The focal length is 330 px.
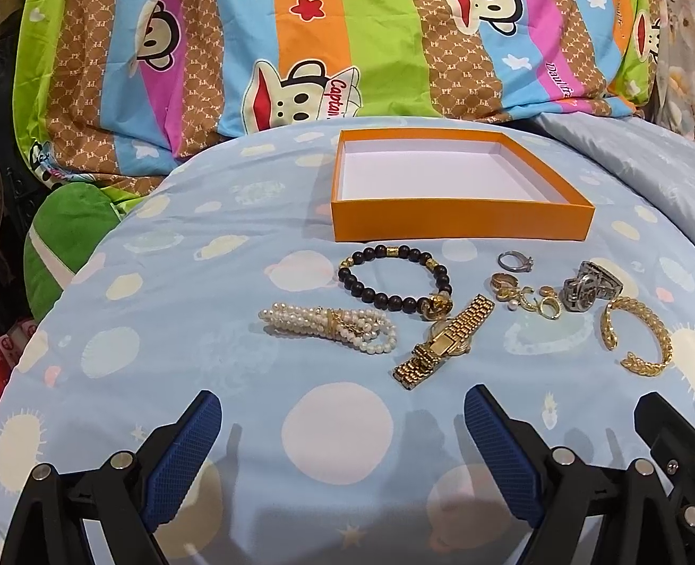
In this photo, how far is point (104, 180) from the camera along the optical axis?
46.5 cm

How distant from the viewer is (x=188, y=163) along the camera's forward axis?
0.439m

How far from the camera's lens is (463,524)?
9.0 centimetres

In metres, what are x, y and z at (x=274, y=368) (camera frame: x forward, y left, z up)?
(0.154, 0.036, -0.042)

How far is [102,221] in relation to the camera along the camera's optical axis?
1.431 ft

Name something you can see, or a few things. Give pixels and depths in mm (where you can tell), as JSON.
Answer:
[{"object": "silver watch", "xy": [591, 287], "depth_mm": 163}, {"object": "empty orange box", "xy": [457, 221], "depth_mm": 213}, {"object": "pearl bracelet", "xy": [329, 326]}, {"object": "gold bangle", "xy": [637, 336]}, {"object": "striped monkey-print quilt", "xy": [340, 33], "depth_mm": 483}, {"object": "dark bead bracelet", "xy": [396, 282]}]

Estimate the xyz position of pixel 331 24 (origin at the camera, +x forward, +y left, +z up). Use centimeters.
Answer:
(47.6, 2.7, 49.2)

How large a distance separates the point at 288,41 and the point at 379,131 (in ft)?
1.020

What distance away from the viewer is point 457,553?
8.2 cm

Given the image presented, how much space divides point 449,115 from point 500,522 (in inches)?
23.45

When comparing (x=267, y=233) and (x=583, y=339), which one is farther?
(x=267, y=233)

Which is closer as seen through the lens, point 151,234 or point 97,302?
point 97,302

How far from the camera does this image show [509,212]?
0.206m

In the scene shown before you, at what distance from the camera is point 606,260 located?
7.66 inches

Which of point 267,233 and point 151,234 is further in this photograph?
point 151,234

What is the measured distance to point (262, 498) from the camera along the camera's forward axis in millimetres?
104

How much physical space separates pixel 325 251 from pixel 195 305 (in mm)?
94

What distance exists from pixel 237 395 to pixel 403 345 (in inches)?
3.35
